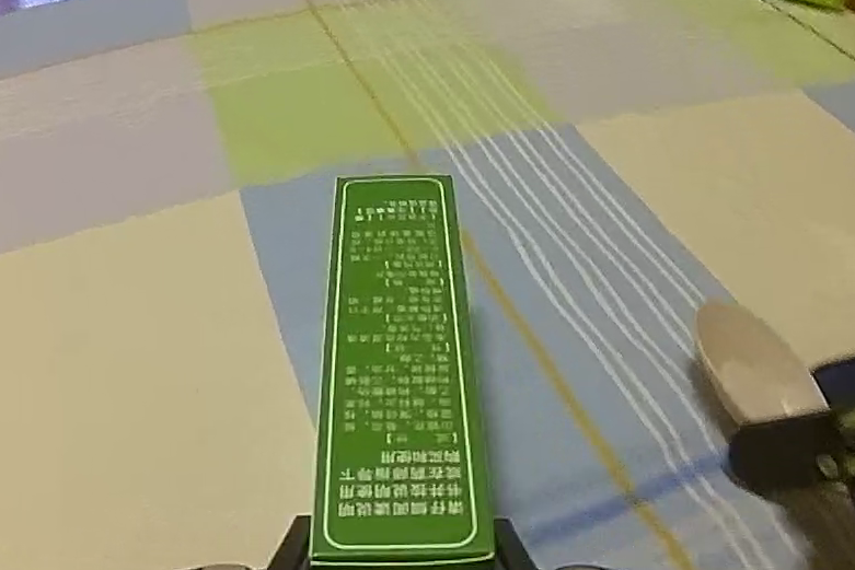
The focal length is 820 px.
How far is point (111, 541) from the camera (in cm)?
18.9
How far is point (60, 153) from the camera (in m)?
0.322
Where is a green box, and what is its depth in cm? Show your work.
Pixel: (403, 491)
Edges: (319, 433), (482, 433)
Size in the image = 482 − 319 = 163 px
True size ≈ 2.8 cm
Distance = focal length × true size ÷ size in the image = 820 × 2.8 ÷ 163 = 14.1 cm
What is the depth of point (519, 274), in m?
0.264
